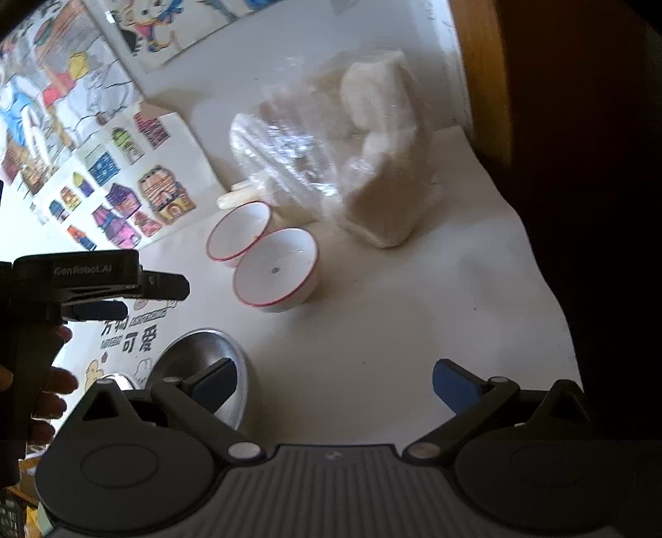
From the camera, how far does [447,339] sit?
22.0 centimetres

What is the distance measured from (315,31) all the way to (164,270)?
16.12 inches

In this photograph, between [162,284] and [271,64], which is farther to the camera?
[271,64]

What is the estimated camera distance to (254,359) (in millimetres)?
277

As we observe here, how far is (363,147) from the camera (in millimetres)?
241

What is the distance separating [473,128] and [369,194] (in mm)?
197

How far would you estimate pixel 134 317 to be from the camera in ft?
1.30

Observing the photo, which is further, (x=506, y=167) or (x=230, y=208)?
(x=230, y=208)

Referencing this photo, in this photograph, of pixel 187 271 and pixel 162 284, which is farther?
pixel 187 271

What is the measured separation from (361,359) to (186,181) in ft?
1.24

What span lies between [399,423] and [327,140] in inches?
8.97

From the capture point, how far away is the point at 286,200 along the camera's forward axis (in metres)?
0.33

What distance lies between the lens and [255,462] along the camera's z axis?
0.05 metres

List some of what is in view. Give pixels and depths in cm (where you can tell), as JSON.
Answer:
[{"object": "round stainless steel bowl", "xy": [199, 350], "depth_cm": 25.0}, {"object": "steel plate", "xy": [114, 379]}]

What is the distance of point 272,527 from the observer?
0.116ft

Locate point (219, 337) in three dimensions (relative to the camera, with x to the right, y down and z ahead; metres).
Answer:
(-0.094, 0.041, 0.235)

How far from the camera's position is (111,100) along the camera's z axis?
0.926 feet

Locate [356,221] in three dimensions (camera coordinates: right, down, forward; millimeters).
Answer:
(18, -54, 248)
